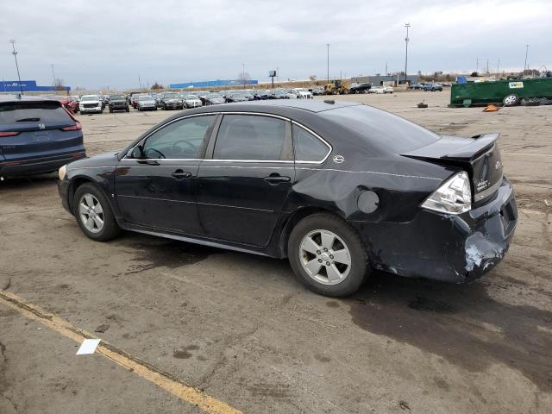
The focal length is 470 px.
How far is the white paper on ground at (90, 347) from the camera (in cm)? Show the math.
Opposite edges: (76, 354), (100, 339)
True size ≈ 20.0 cm
Size in the image = √((100 - 76)² + (354 - 339)²) = 28 px
Distance = focal length · true size / size in the image = 470 · 20.0 / 28 = 335.7 cm
